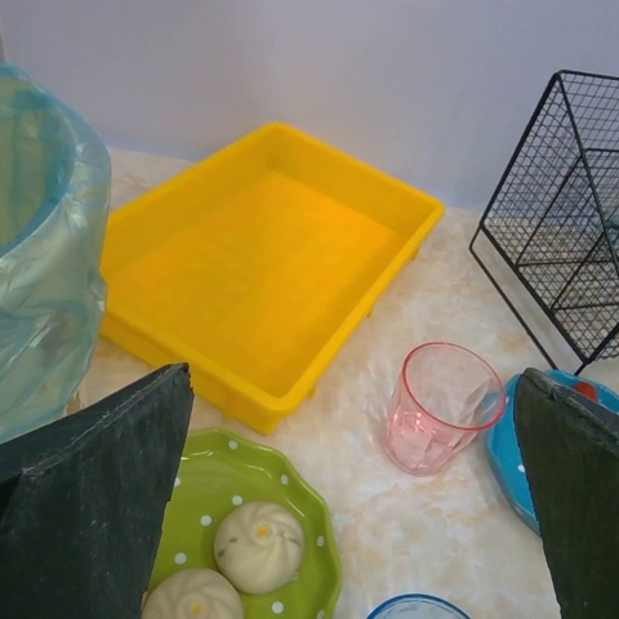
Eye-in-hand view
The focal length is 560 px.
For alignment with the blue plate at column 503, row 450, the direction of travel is right.
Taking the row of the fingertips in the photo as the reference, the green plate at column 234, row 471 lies below it.
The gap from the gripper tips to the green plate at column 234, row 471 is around 0.300 m.
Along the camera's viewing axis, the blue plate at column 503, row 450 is 0.493 m out.
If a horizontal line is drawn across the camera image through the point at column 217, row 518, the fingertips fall above it.
